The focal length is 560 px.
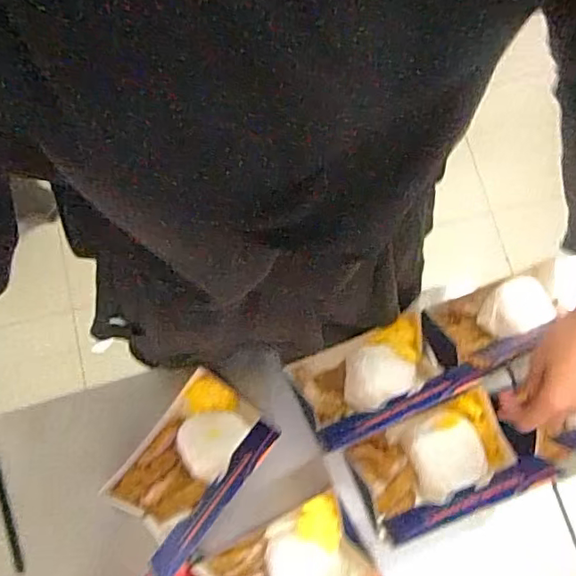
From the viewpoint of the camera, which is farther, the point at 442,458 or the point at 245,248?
the point at 442,458

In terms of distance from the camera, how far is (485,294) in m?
0.690

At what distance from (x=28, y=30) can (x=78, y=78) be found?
0.040m

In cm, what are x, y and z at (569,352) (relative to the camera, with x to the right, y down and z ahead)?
(23.2, 5.5, 44.4)

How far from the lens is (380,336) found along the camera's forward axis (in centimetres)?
67.7

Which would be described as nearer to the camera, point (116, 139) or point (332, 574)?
point (116, 139)

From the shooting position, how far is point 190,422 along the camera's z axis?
65.1 centimetres

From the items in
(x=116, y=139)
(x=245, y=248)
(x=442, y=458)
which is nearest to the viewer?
(x=116, y=139)

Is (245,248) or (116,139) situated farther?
(245,248)

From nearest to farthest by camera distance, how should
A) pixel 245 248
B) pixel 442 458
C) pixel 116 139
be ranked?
pixel 116 139 < pixel 245 248 < pixel 442 458

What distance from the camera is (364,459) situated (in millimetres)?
638

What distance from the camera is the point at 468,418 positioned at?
63.6cm

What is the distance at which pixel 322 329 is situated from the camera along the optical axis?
1.886 ft

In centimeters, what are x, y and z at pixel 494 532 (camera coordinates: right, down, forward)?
(26.4, 31.4, 66.9)

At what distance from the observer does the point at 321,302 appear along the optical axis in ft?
1.839

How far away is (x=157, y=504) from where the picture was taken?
0.628 meters

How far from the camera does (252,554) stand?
0.609 metres

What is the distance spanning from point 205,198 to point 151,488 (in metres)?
0.346

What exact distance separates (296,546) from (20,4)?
20.87 inches

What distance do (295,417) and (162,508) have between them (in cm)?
18.8

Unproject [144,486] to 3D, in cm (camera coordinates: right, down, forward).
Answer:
(-16.4, 23.2, 63.5)

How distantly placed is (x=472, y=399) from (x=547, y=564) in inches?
8.94

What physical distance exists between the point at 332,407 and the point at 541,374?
0.268 meters
